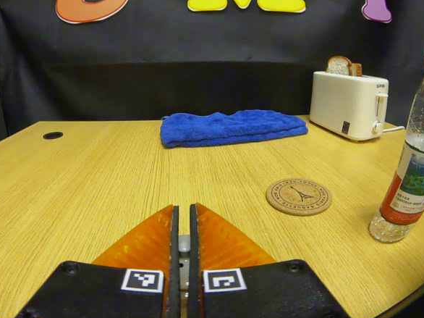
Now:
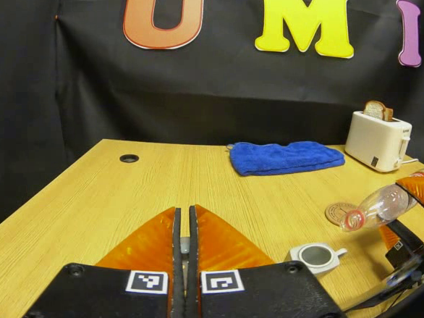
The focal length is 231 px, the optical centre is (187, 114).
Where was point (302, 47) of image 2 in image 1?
[242, 3]
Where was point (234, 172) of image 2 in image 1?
[160, 144]
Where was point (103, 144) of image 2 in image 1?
[37, 125]
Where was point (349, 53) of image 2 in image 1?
[299, 6]
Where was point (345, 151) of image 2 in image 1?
[309, 119]
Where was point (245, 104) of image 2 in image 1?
[180, 71]
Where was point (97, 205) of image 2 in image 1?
out of view
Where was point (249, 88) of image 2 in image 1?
[183, 52]
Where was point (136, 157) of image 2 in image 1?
[60, 134]
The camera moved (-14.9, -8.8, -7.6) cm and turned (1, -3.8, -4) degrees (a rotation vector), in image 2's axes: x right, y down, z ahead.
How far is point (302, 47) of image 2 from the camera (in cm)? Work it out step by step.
Match in image 1: (242, 3)
Lens distortion: too large to triangulate
Depth by eye ~ 64.2 cm
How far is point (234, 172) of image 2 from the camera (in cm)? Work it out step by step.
Match in image 1: (160, 144)
Lens distortion: too large to triangulate
Depth by eye ~ 56.2 cm
